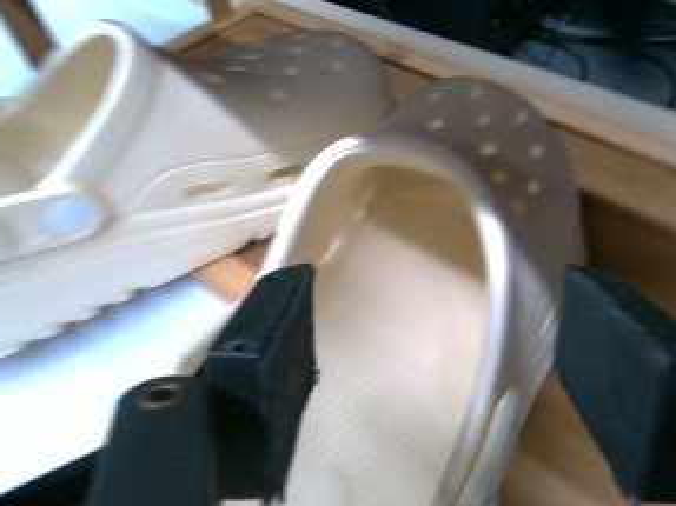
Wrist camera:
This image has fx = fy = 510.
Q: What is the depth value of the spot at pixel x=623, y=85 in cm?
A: 156.4
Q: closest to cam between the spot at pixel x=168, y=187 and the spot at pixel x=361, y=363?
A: spot at pixel x=361, y=363
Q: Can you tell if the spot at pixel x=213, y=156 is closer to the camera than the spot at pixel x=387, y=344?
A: Nope.
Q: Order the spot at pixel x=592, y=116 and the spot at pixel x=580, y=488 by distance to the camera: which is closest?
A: spot at pixel x=580, y=488
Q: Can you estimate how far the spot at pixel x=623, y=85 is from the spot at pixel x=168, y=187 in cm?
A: 174.3
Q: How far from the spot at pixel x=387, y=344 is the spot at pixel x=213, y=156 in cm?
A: 10.6
